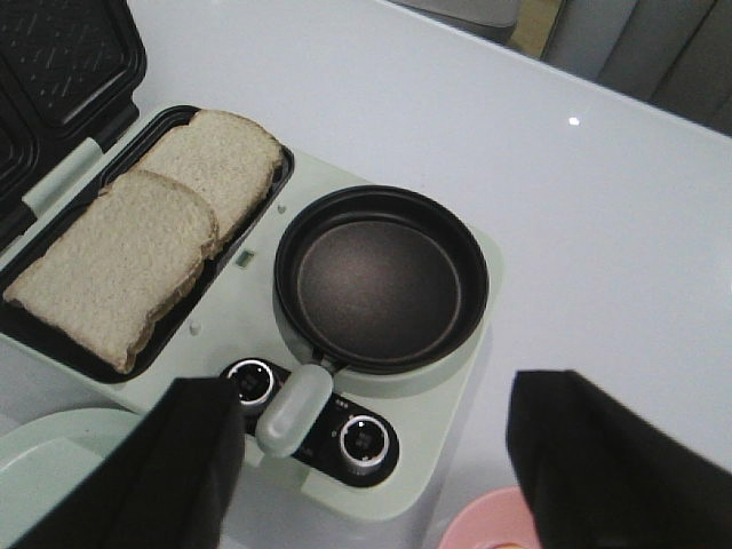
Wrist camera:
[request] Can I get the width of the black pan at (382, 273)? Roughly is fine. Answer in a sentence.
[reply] The black pan at (382, 273) has a width of 156 mm.
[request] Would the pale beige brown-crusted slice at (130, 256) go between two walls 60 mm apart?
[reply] no
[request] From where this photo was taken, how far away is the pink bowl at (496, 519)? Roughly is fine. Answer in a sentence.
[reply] Along the camera's viewing axis, the pink bowl at (496, 519) is 375 mm out.
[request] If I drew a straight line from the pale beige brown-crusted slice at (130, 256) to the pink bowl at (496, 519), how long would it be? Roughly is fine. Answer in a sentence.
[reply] A straight line from the pale beige brown-crusted slice at (130, 256) to the pink bowl at (496, 519) would be 306 mm long.
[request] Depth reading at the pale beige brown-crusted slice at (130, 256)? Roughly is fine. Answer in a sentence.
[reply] The estimated depth of the pale beige brown-crusted slice at (130, 256) from the camera is 397 mm.
